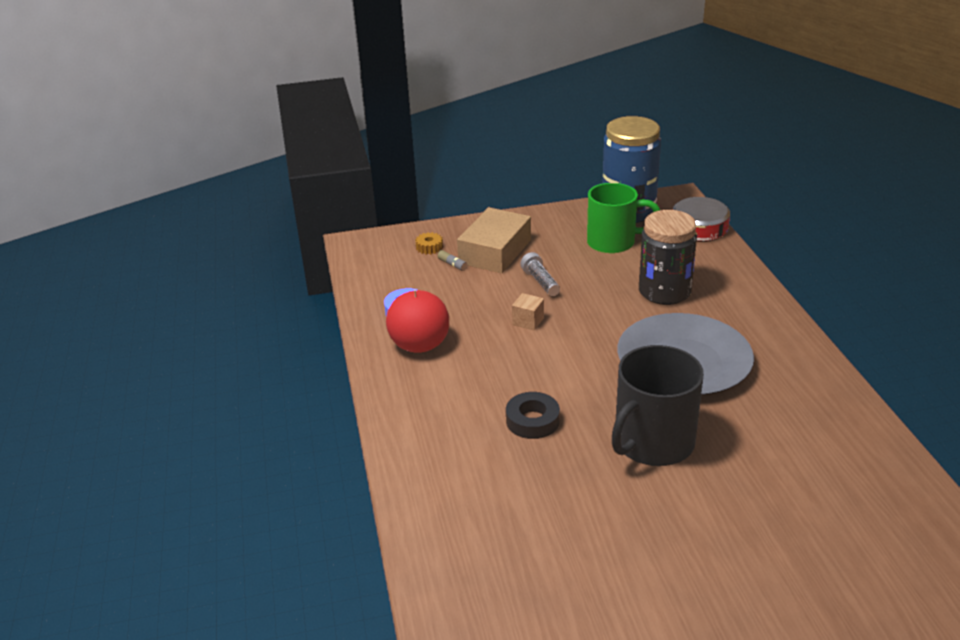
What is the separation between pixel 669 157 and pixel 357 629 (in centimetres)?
233.1

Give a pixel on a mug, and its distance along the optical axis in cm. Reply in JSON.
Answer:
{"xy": [613, 220], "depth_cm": 143.3}

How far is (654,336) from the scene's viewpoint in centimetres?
127.9

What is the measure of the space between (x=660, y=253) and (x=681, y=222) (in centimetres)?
5.1

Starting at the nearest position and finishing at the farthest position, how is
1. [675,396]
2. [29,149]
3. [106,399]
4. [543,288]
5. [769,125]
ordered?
[675,396], [543,288], [106,399], [29,149], [769,125]

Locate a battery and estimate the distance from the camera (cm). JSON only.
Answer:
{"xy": [452, 260], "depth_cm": 144.2}

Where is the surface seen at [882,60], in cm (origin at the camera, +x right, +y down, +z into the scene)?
(171.7, -110.7, 421.5)

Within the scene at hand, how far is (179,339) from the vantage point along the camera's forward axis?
288.8cm

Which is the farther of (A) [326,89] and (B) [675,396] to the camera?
(A) [326,89]

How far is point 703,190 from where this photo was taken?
3.52 metres

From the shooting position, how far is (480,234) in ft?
4.73

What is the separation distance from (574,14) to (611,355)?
3.49m

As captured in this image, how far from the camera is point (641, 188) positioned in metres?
1.50

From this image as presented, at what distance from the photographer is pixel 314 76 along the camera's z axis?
3807 mm

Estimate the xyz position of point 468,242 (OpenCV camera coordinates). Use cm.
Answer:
(-1.7, -11.2, 142.7)

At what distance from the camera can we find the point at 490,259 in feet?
4.67

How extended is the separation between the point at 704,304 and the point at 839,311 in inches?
67.13

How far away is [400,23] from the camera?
115.77 inches

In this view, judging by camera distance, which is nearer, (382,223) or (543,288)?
(543,288)
